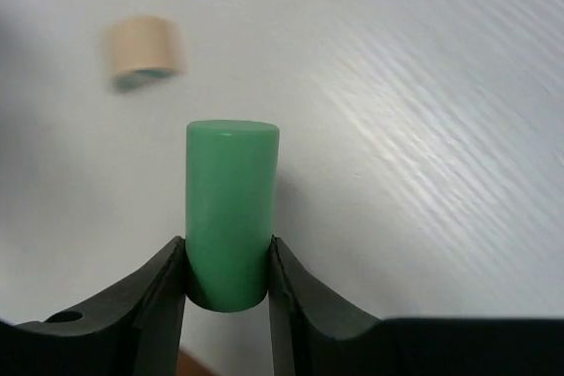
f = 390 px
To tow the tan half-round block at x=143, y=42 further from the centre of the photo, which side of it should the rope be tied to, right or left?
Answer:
left
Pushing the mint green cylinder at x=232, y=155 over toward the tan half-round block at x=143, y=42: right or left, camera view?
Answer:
left
